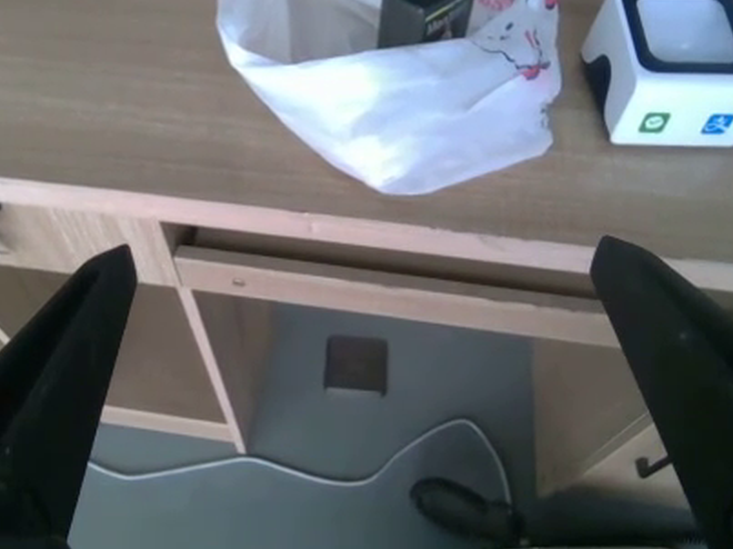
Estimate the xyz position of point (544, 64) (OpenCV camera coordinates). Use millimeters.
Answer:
(119, -141, 423)

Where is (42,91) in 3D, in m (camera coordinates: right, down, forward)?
(-0.254, -0.144, 0.453)

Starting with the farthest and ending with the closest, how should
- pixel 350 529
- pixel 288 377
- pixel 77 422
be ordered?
pixel 288 377, pixel 350 529, pixel 77 422

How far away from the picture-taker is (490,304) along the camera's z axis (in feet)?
1.65

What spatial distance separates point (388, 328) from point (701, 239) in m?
0.77

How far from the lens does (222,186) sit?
412 millimetres

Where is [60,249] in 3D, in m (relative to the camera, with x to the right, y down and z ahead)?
(-0.262, -0.021, 0.495)

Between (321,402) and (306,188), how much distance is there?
0.70 metres

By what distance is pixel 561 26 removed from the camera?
0.55 meters

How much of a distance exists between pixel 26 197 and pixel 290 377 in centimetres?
71.6

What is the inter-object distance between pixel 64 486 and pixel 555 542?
3.274ft

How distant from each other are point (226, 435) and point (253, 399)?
0.07 metres

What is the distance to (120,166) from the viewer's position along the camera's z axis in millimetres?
415

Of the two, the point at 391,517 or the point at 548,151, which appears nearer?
the point at 548,151

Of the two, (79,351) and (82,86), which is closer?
(79,351)

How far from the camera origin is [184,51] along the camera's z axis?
49.2cm

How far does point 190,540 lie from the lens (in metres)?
0.91

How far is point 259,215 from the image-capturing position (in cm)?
40.8

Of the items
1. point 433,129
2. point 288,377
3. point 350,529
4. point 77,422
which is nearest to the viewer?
point 77,422

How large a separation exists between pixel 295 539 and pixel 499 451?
0.37 metres

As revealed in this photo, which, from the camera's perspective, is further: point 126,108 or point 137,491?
point 137,491

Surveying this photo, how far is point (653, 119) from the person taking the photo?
1.465 ft

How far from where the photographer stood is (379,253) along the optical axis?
0.50 meters
